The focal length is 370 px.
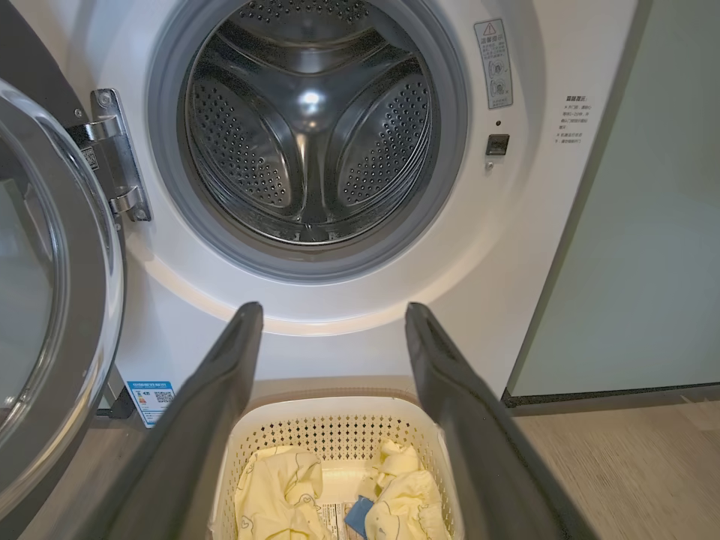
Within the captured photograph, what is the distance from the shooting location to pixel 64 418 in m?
0.236

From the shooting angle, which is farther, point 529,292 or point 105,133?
point 529,292

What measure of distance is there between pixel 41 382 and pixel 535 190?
19.59 inches

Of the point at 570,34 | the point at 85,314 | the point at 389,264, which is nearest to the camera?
the point at 85,314

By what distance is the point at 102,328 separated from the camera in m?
0.261

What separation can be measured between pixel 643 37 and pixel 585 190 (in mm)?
148

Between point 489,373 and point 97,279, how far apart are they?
523 mm

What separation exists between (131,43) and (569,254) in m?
0.517

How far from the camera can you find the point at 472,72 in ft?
1.148

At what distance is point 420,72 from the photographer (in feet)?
1.205

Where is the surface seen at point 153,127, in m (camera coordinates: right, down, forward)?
(-0.205, -0.142, 0.347)

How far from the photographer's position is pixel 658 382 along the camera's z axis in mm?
630

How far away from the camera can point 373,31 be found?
1.204 feet

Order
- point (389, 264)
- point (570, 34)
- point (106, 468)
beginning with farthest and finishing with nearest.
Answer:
point (106, 468) > point (389, 264) > point (570, 34)

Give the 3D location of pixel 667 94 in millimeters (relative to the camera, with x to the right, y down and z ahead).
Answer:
(302, -172, 364)

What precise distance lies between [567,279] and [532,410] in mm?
315

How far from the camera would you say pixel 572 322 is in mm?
527

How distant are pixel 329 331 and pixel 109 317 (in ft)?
0.939

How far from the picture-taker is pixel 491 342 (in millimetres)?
533

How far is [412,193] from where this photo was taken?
0.429 m

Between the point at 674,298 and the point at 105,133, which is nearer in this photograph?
the point at 105,133

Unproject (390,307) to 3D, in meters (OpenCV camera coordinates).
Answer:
(0.040, 0.052, 0.499)

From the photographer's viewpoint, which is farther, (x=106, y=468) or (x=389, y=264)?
(x=106, y=468)
